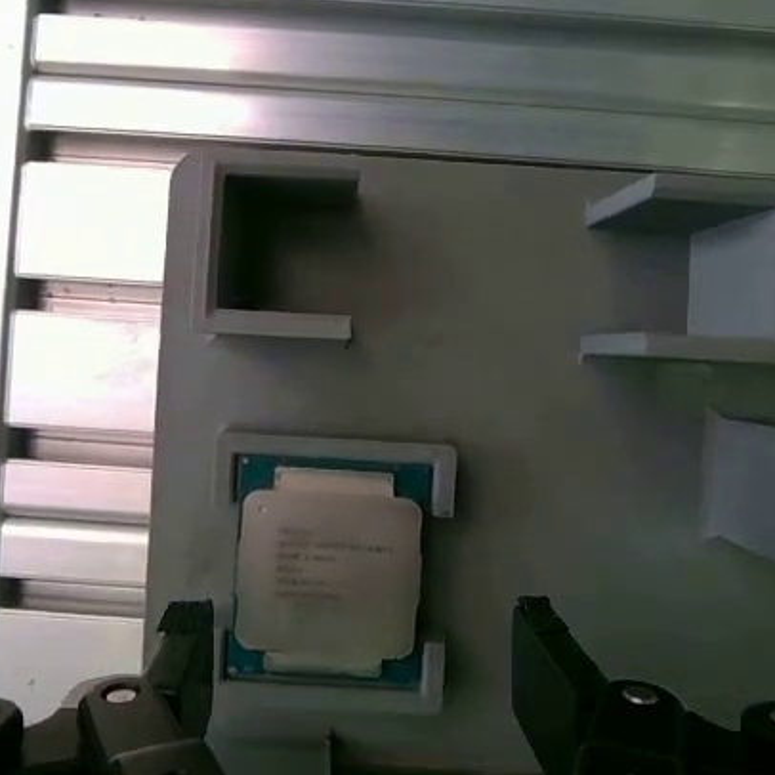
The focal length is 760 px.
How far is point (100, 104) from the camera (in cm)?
20.3
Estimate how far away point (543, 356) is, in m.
0.194
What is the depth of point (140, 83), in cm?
20.3
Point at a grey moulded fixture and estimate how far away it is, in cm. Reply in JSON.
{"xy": [743, 233], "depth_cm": 17.1}
